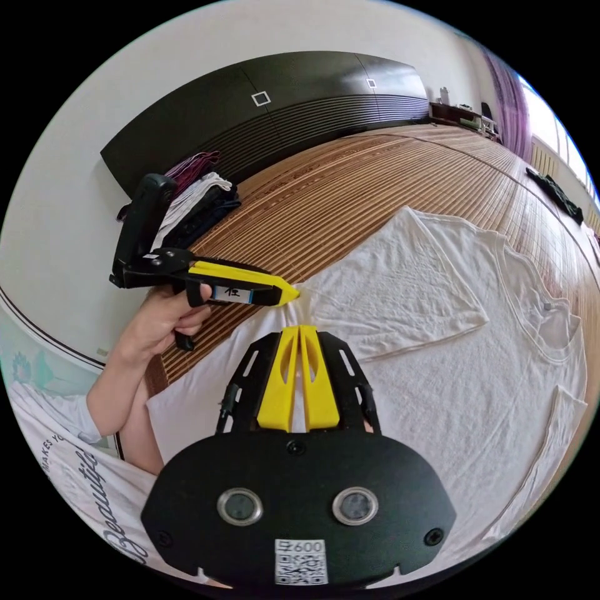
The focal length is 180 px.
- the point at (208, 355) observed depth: 291 mm.
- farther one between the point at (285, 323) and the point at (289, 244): The point at (289, 244).
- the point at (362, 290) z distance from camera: 259 mm.
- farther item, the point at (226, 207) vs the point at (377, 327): The point at (226, 207).
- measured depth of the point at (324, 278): 290 mm.
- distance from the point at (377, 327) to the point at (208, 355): 290 mm.
